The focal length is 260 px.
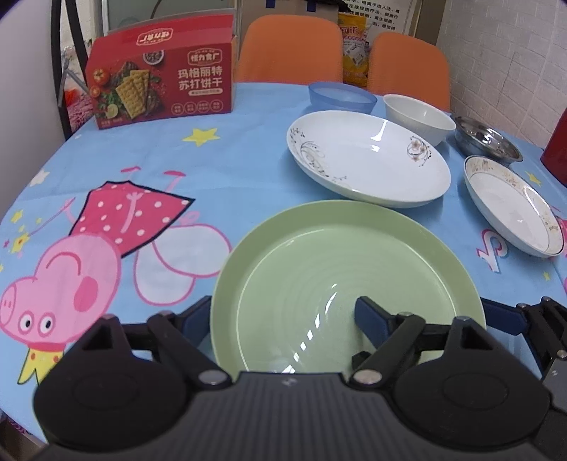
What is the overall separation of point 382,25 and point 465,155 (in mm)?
1161

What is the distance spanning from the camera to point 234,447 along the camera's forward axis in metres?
0.038

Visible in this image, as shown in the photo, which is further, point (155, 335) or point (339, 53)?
point (339, 53)

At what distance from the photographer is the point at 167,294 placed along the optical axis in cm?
15.9

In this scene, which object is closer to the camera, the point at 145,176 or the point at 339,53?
the point at 145,176

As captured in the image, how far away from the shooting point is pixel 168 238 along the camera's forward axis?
0.623 feet

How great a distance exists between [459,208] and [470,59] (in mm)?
1096

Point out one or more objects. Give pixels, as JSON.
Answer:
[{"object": "white brick-pattern wall", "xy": [503, 53]}]

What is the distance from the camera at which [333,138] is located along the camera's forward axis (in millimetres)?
298

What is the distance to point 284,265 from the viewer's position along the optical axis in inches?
6.61

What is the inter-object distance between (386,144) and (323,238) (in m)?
0.194

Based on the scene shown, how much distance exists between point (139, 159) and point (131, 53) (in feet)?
0.553

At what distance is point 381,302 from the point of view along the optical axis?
158 millimetres

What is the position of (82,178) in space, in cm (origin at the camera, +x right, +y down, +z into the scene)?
(-24.8, -6.8, 23.4)

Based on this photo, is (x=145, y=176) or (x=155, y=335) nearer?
(x=155, y=335)

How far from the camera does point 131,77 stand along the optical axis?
0.271 metres

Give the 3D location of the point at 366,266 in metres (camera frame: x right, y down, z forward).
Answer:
(0.050, 0.020, 0.173)

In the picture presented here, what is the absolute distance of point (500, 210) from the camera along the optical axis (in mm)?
255
